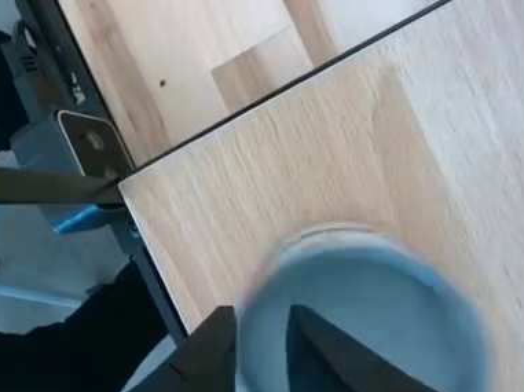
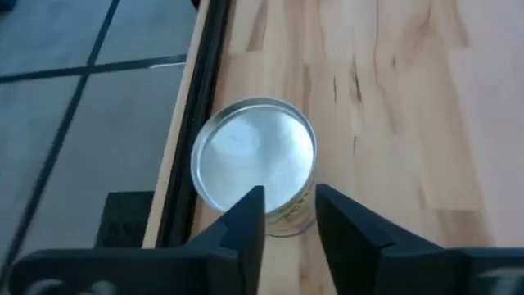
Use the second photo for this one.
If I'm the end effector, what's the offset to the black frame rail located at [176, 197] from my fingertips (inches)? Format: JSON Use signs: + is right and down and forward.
{"right_in": -3.5, "down_in": 2.5, "forward_in": 4.3}

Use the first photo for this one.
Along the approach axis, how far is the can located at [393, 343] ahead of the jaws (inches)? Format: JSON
{"result_in": 1.1}

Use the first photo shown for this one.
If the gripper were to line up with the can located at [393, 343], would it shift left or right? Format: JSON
{"result": "right"}

